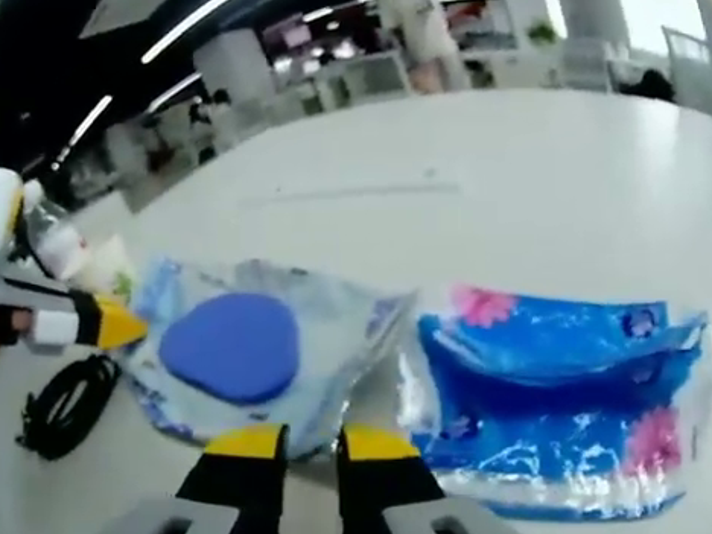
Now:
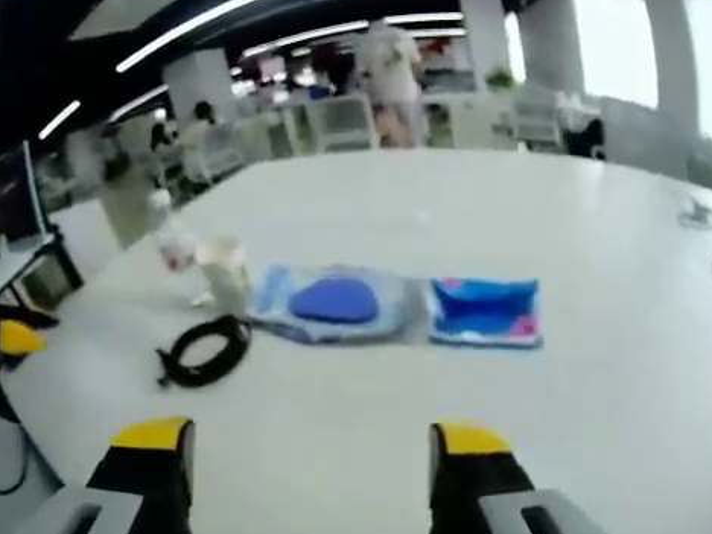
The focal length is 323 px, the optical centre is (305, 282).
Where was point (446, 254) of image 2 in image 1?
[482, 232]
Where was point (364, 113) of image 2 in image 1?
[397, 70]
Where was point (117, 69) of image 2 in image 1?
[143, 60]
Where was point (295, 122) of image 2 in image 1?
[333, 93]
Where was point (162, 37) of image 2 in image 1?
[181, 23]
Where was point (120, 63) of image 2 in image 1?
[145, 54]
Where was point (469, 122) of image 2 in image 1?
[515, 80]
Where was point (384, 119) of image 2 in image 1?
[421, 77]
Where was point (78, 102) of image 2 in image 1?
[110, 97]
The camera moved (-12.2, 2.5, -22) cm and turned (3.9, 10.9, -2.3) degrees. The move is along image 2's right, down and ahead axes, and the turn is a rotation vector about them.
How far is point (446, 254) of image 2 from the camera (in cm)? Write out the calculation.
Same point in image 1: (482, 232)
Lens distortion: too large to triangulate
Depth by eye ≈ 44.3 cm
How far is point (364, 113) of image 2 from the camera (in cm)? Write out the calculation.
Same point in image 1: (397, 70)
Lens distortion: too large to triangulate
Depth by eye ≈ 213.6 cm
